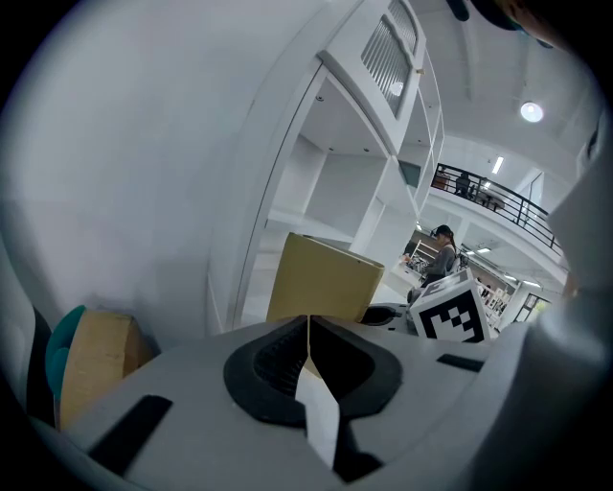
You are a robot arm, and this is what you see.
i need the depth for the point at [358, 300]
170 mm.

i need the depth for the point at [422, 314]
102 mm.

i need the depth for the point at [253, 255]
207 mm.

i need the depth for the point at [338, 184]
422 mm.

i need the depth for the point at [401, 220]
879 mm.

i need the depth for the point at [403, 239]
870 mm.

